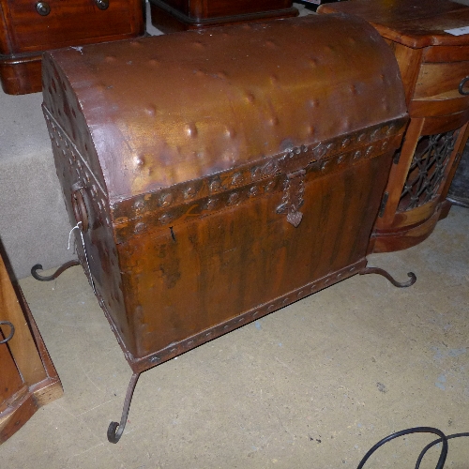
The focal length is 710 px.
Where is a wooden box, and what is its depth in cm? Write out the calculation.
Pixel: (220, 170)
Opposite edges: (80, 257), (395, 63)
Apparent span = √((395 − 80)² + (257 − 63)²) = 370 px
Real span ≈ 81.1 cm
Depth = focal length × real span ÷ apparent span = 710 × 81.1 ÷ 370 = 155.6 cm
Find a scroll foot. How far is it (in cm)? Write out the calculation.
Pixel: (120, 426)
Opposite edges: (112, 442), (137, 373)
Apparent span = √((137 − 112)² + (442 − 373)²) = 73 px
Real span ≈ 17.5 cm
Depth = focal length × real span ÷ apparent span = 710 × 17.5 ÷ 73 = 170.2 cm
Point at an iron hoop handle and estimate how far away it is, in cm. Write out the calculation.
Pixel: (80, 209)
Opposite edges: (76, 190), (84, 232)
Apparent span = √((84 − 76)² + (232 − 190)²) = 43 px
Real span ≈ 9.3 cm
Depth = focal length × real span ÷ apparent span = 710 × 9.3 ÷ 43 = 153.6 cm
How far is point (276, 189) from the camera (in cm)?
157.2
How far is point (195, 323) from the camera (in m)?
1.707
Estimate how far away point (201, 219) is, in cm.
150.6
